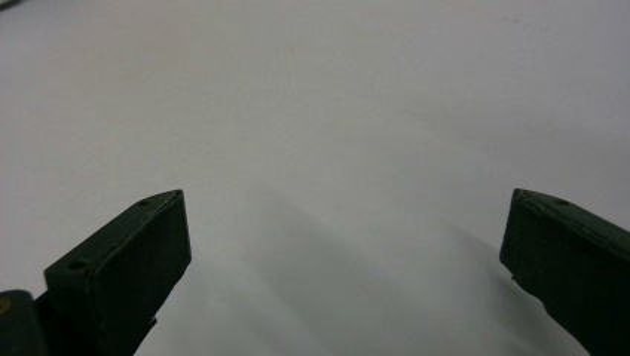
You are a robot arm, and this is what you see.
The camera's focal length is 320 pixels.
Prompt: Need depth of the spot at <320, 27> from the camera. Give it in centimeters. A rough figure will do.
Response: approx. 20 cm

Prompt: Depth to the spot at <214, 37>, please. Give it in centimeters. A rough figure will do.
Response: approx. 21 cm

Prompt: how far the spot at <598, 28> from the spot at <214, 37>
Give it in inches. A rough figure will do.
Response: approx. 8 in

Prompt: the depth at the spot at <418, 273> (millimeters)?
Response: approx. 120 mm

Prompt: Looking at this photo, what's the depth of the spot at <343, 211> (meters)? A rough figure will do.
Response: approx. 0.14 m

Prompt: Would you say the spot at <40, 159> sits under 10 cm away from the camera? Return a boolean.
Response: false

